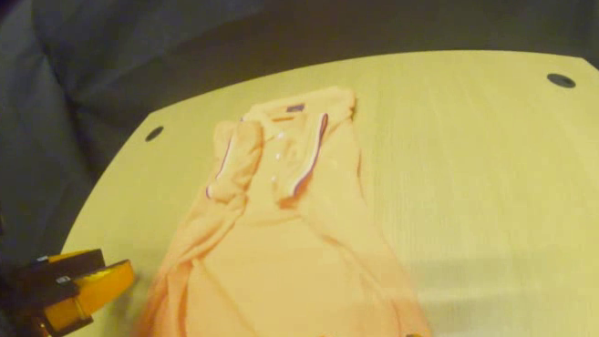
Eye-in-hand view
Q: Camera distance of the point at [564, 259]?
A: 15.3cm, roughly.
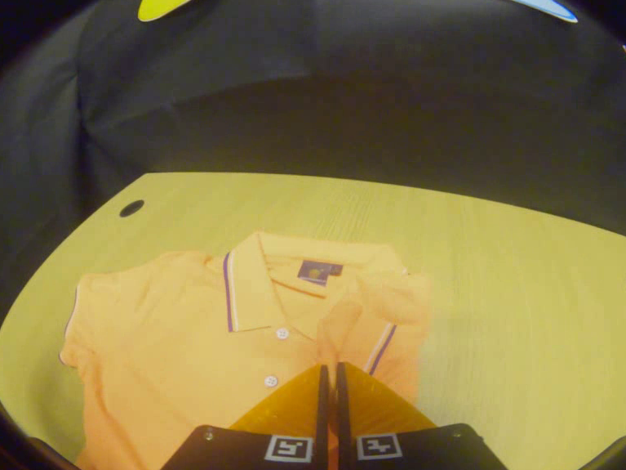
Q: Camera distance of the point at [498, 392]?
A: 12.3cm, roughly.
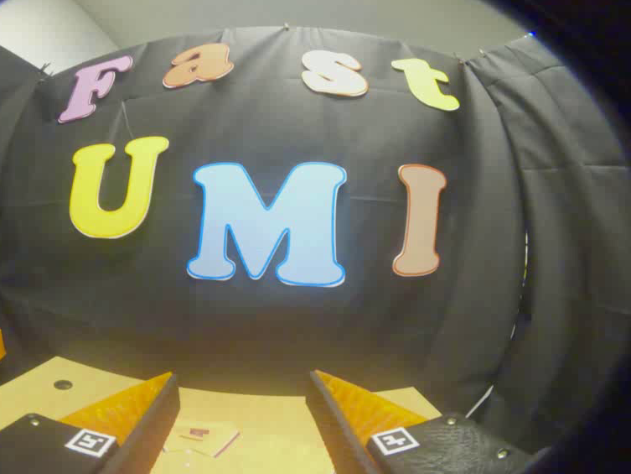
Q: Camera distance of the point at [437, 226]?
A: 69.2cm, roughly.
